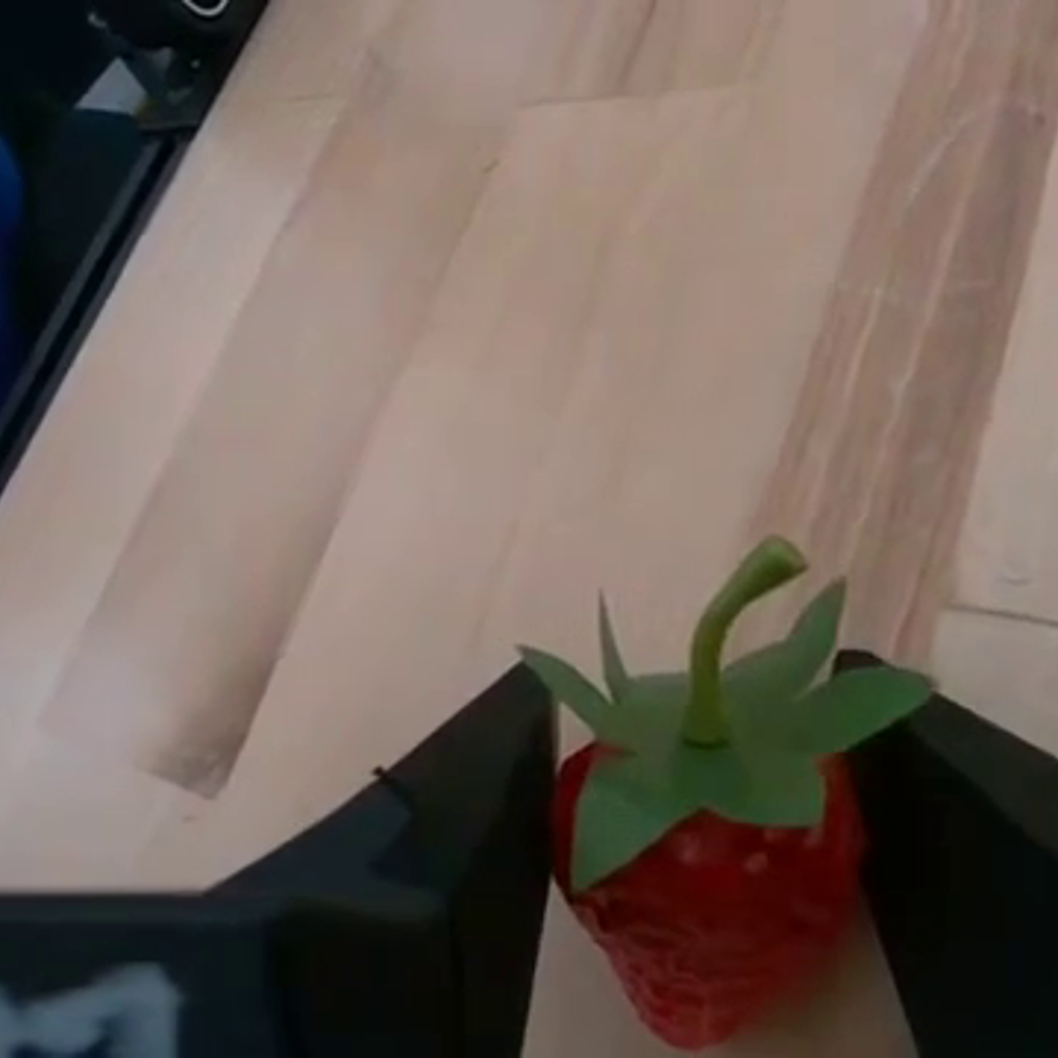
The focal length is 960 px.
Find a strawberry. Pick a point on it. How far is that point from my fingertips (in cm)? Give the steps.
Where the fingertips would meet: pixel (695, 697), depth ≈ 10.9 cm
Strawberry: pixel (706, 809), depth ≈ 8.1 cm
Forward = object depth − fingertip depth = 8.1 − 10.9 = -2.8 cm
Right of the fingertips ≈ -0.2 cm
Down from the fingertips ≈ 0.5 cm
Total distance = √(forward² + right² + down²) = √((-2.8)² + (-0.2)² + 0.5²) = 2.9 cm
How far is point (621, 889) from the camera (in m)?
0.084
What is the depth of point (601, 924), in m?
0.087
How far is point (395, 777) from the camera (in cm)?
7.5
